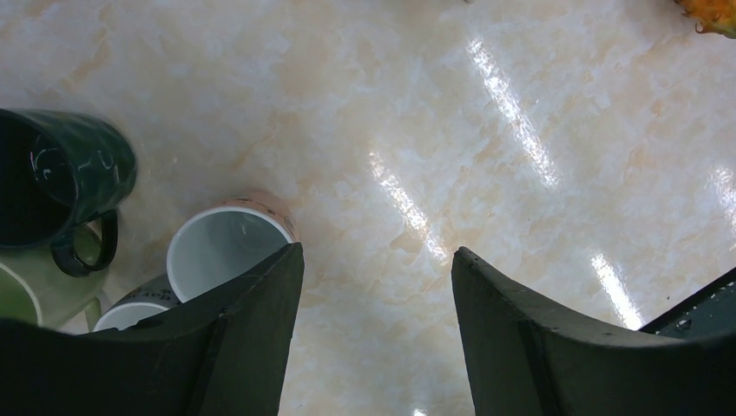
> Give the 3D distance separating the spot at pixel (344, 157) and the spot at pixel (206, 129). Answer in cm. Format: JSON
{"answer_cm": 11.7}
> Could you estimate how far the spot at pixel (344, 157) is from the camera in cm? Format: JSON
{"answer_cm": 32.8}
> Depth to the spot at pixel (206, 129), please. Answer in cm. Format: JSON
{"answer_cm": 31.0}
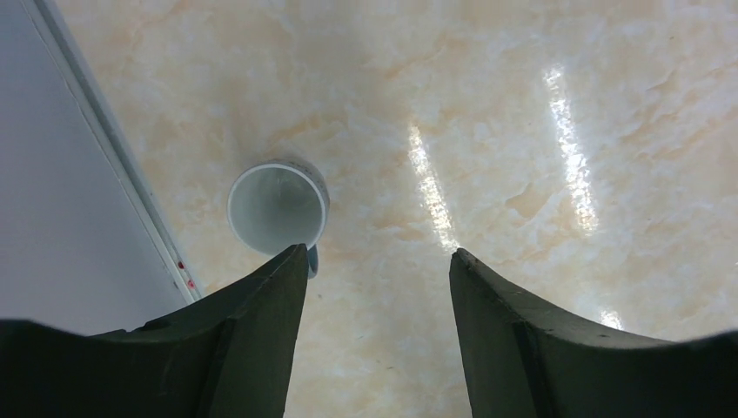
> Give the 3D distance separating the spot at pixel (416, 395) and the spot at pixel (387, 344). Answer in cm. Format: JSON
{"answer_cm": 7.1}
> Could you estimate how far the spot at pixel (416, 395) is from the camera in cm? Format: JSON
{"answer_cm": 40.2}
> Depth to the spot at pixel (352, 215), please. Answer in cm. Format: JSON
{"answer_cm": 35.0}
